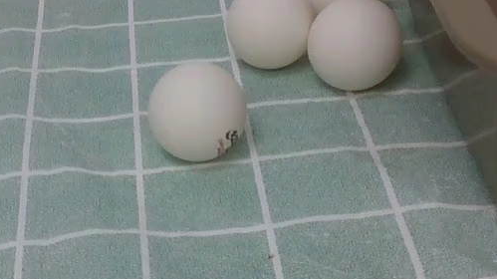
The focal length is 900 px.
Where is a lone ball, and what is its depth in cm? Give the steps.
Position in the image: (197, 112)
Edge pixels: (183, 63), (210, 161)
Apparent span = √((210 − 183)² + (161 − 63)²) = 102 px
Real span ≈ 4.0 cm
Distance from the camera = focal length × real span ÷ apparent span = 900 × 4.0 ÷ 102 = 35.3 cm
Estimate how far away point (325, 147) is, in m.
0.367
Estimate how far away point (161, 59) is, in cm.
42.5
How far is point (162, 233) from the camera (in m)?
0.336
